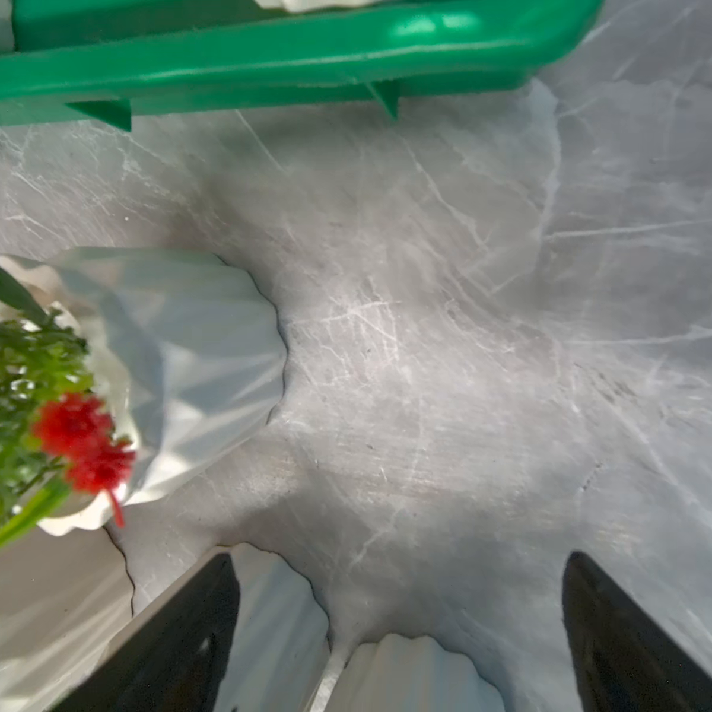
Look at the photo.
Along the approach axis only, how far from the fingertips to the ribbed white pot at [171, 315] (centimetres)?
6.2 cm
How far do I shift left or right to line up with the ribbed white pot at [171, 315] (centimetres)?
left by 7.8 cm
Gripper-frame vertical error to the ribbed white pot at [171, 315] (centimetres)?
up by 3.7 cm
